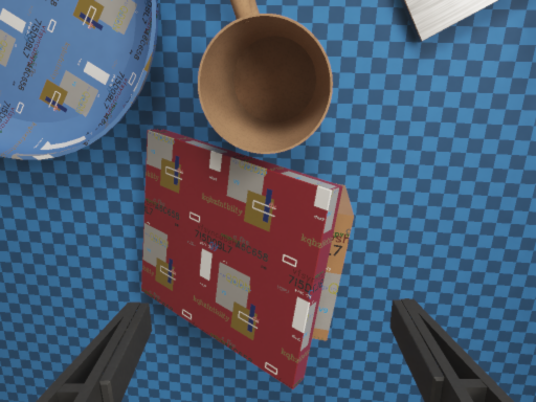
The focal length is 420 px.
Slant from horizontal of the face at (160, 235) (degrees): 31°
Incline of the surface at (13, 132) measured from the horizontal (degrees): 35°
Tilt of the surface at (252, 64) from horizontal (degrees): 0°
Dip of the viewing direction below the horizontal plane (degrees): 70°
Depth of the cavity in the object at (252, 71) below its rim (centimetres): 7cm
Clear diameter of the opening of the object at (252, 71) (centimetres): 7cm
